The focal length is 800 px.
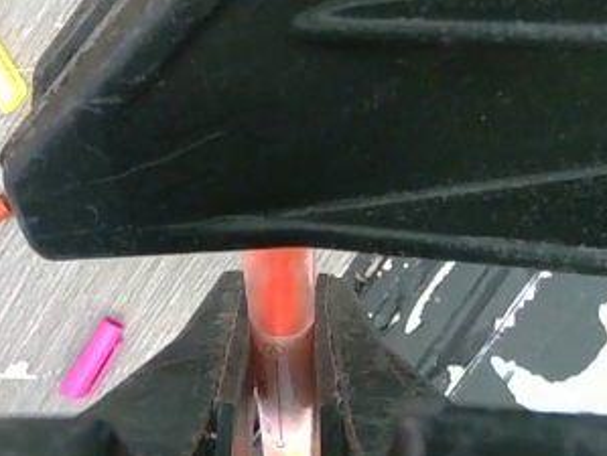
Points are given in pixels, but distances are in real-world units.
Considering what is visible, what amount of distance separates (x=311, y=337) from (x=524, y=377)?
270mm

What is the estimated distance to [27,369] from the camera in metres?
0.382

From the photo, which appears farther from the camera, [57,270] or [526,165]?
[57,270]

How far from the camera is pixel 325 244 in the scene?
9.0cm

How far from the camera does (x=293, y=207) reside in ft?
0.289

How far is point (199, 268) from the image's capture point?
14.67 inches

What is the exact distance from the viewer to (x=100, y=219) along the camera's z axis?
0.088 m

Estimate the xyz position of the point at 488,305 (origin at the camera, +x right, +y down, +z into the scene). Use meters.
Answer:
(0.084, 0.035, 0.366)

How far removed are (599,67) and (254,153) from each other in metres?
0.035

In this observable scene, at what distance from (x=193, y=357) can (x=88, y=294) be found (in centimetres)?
29.1

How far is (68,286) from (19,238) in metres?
0.033

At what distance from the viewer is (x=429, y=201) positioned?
8.7cm

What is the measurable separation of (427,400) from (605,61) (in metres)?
0.039

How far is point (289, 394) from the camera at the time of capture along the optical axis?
0.413 feet

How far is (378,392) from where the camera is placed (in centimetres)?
8.9

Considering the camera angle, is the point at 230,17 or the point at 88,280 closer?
the point at 230,17

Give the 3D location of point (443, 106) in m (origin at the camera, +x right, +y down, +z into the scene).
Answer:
(0.014, -0.012, 0.079)

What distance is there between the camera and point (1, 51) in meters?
0.364

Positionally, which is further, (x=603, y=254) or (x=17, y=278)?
(x=17, y=278)

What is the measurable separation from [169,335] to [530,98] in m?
0.317

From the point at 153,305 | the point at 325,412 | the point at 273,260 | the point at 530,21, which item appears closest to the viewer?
the point at 530,21

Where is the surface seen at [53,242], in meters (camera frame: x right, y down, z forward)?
(-0.028, 0.002, 0.090)

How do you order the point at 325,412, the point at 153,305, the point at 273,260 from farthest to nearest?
the point at 153,305 → the point at 273,260 → the point at 325,412
